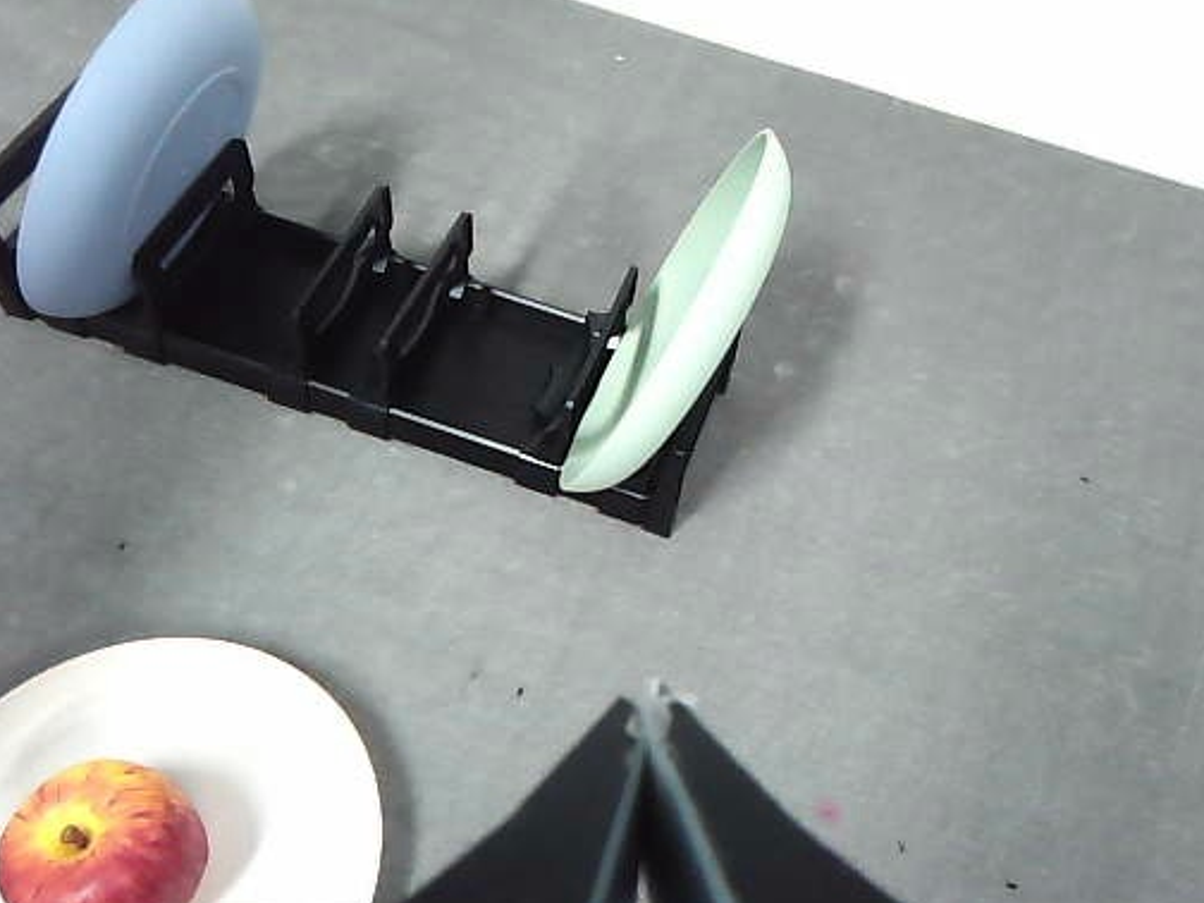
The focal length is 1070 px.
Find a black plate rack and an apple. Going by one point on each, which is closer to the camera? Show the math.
Black plate rack: pixel (349, 330), depth ≈ 61.9 cm
Apple: pixel (101, 851), depth ≈ 41.2 cm
Depths: 41.2 < 61.9
Answer: apple
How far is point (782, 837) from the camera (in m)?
0.094
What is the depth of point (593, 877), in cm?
8.6
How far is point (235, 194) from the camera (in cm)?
63.0
